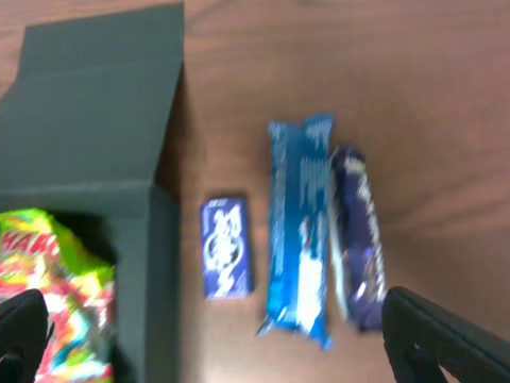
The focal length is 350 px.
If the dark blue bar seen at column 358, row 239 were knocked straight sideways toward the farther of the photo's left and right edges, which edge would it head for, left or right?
Left.
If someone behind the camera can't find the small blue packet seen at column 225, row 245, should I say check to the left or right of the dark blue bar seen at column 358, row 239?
Left.
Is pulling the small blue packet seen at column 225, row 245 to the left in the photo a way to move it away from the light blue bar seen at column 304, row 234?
Yes.
